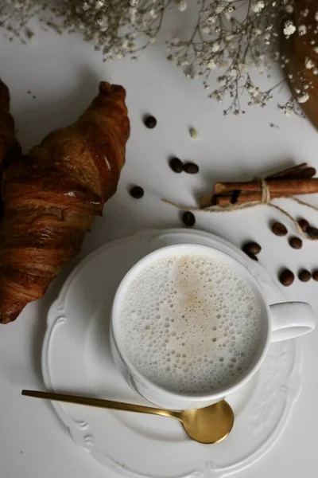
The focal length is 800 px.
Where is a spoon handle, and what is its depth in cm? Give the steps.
Pixel: (101, 403)
Endpoints: (21, 392), (177, 414)
Size in pixels = sqrt((177 - 21)^2 + (414 - 392)^2) = 158 px
Real size ≈ 9.5 cm
Distance from the camera = focal length * real size / size in pixels = 800 * 9.5 / 158 = 48.1 cm
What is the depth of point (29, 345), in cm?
50.5
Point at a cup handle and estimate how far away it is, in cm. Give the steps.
Pixel: (291, 320)
Endpoints: (272, 327), (312, 312)
Size in pixels = sqrt((312 - 272)^2 + (327 - 312)^2) = 43 px
Real size ≈ 2.4 cm
Distance from the camera = focal length * real size / size in pixels = 800 * 2.4 / 43 = 44.7 cm
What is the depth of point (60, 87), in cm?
56.2
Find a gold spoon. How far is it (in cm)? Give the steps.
Pixel: (190, 419)
Endpoints: (21, 392), (231, 425)
Size in pixels = sqrt((231 - 21)^2 + (425 - 392)^2) = 213 px
Real size ≈ 13.0 cm
Distance from the camera = focal length * real size / size in pixels = 800 * 13.0 / 213 = 48.8 cm
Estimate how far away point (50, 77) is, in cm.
56.3
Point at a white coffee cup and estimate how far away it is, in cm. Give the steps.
Pixel: (271, 330)
Endpoints: (112, 352), (309, 306)
Size in pixels = sqrt((309 - 112)^2 + (352 - 306)^2) = 202 px
Real size ≈ 11.4 cm
Distance from the camera = focal length * real size / size in pixels = 800 * 11.4 / 202 = 45.1 cm
